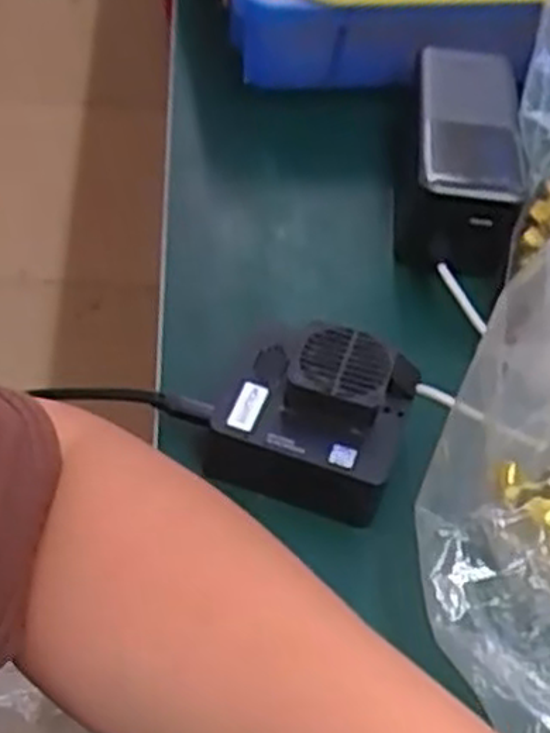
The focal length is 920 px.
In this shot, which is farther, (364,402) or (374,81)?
(374,81)

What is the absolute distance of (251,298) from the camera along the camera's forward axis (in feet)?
1.544

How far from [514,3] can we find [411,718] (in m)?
0.455

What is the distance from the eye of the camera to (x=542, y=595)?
33.0cm

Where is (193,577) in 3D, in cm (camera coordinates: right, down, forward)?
(-2.5, 6.6, 27.9)

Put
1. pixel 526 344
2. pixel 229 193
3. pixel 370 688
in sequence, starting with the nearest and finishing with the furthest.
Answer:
pixel 370 688 < pixel 526 344 < pixel 229 193

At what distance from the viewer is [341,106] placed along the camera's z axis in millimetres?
605

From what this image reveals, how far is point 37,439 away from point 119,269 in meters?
1.205

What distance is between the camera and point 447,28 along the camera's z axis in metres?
0.574

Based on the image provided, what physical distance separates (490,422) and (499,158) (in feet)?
0.545

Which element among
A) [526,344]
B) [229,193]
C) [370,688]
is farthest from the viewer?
[229,193]

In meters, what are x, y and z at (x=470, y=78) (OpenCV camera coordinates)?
(0.102, -0.152, 0.547)

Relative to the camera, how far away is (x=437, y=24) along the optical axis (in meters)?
0.574

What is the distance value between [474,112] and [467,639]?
30.1cm

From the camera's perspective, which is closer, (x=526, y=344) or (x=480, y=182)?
(x=526, y=344)

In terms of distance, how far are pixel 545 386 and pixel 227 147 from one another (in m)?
0.266

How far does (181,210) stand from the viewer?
0.539 metres

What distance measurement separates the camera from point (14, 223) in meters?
1.651

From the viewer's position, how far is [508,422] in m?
0.393

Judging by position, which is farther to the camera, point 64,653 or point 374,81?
point 374,81

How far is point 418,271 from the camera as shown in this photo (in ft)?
1.653

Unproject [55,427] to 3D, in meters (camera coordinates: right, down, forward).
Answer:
(-0.078, 0.022, 0.321)

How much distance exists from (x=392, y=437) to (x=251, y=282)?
136mm
